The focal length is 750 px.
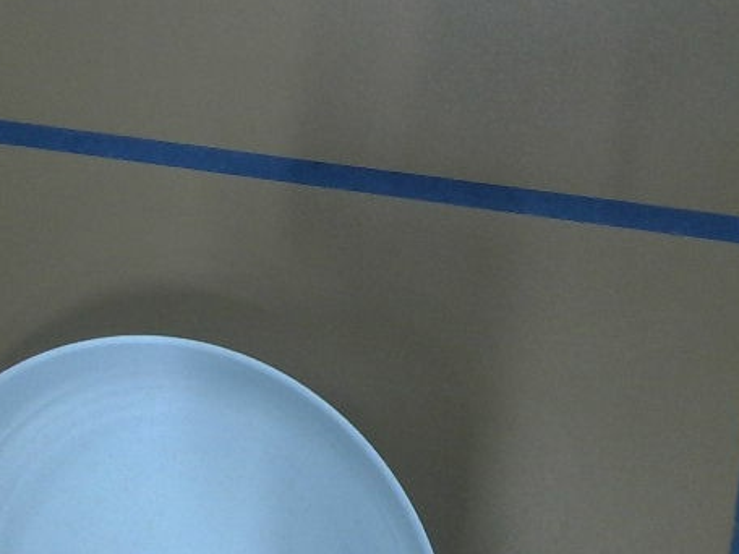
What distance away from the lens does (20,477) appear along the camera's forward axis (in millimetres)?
305

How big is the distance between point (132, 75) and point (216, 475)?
16.3cm

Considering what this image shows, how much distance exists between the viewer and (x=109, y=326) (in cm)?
31.2

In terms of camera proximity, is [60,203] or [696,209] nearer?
[696,209]

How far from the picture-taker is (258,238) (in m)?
0.30

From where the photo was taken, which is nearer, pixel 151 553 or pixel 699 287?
pixel 699 287

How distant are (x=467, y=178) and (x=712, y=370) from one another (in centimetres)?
11.5

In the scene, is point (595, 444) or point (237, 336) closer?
point (595, 444)

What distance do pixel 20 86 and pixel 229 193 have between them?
99mm

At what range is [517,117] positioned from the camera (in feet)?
0.92

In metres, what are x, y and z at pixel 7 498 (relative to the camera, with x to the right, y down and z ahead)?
(-0.144, 0.088, 0.307)

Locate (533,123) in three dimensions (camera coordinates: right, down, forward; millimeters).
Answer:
(62, -58, 279)

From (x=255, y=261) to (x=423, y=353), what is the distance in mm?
76

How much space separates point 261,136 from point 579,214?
0.414 ft

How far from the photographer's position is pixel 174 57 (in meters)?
0.30

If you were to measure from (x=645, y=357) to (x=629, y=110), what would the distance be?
92 millimetres

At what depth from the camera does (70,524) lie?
12.17 inches

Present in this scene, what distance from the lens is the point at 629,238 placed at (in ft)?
0.91

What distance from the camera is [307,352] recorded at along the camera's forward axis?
0.30m

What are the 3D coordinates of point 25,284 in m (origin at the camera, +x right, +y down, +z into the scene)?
(-0.142, 0.003, 0.315)

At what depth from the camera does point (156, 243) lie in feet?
1.00
